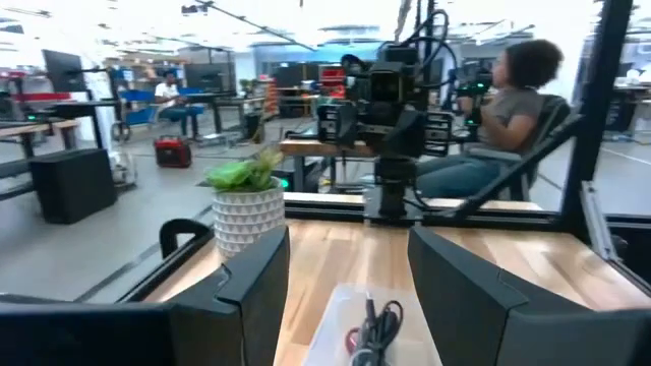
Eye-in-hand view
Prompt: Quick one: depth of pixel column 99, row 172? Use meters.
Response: 2.984 m

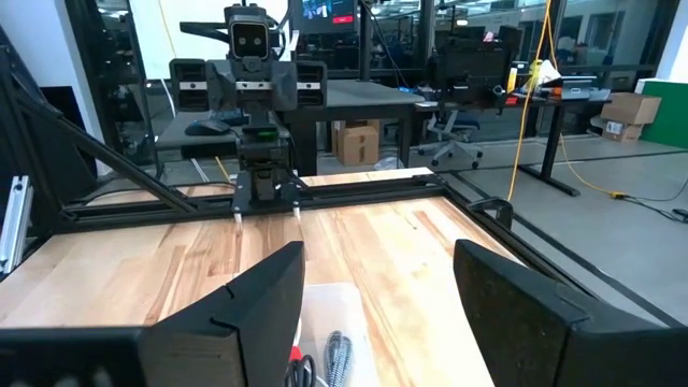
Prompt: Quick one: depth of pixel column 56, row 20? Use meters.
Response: 2.612 m

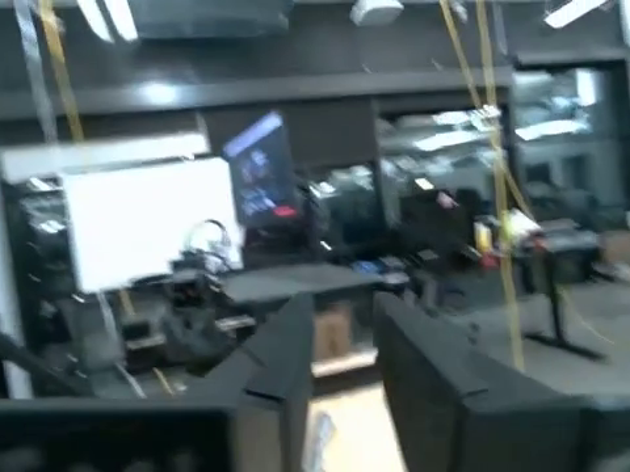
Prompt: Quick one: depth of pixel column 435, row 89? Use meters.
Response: 3.804 m

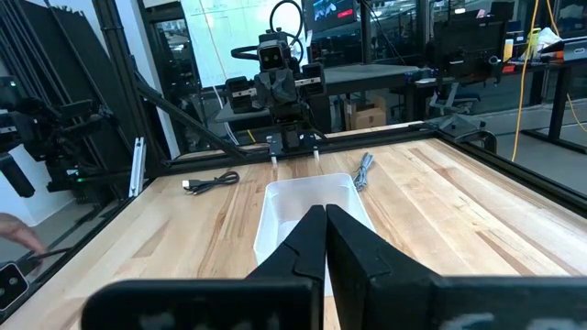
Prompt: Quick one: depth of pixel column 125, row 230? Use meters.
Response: 0.514 m

